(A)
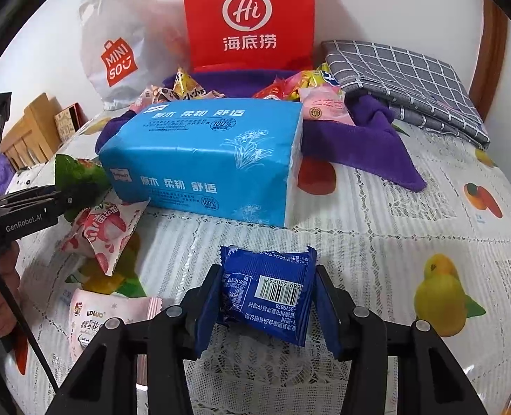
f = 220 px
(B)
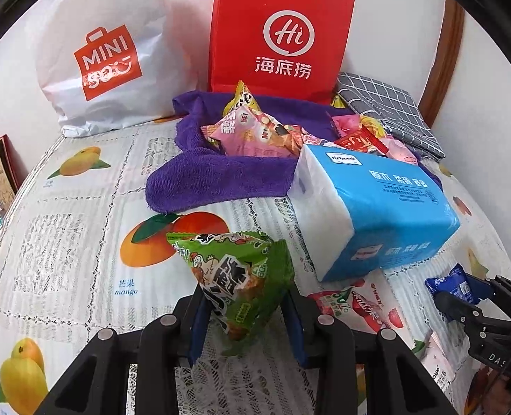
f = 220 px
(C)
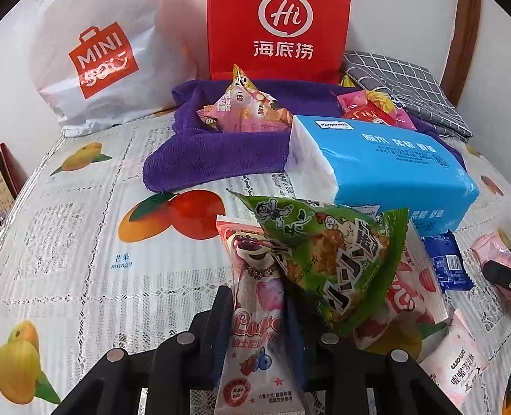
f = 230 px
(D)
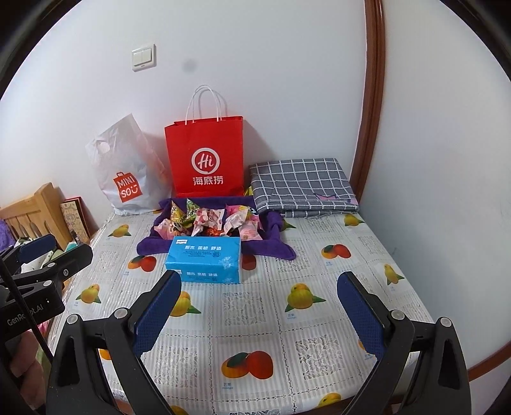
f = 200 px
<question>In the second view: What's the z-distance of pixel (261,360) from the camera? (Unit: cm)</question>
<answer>approximately 9.6 cm</answer>
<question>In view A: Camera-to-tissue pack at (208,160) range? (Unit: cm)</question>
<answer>approximately 11.9 cm</answer>
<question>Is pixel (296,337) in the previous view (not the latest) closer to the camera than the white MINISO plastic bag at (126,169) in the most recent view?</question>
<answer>yes</answer>
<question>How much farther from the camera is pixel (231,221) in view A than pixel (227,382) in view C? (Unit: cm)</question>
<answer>7.9 cm</answer>
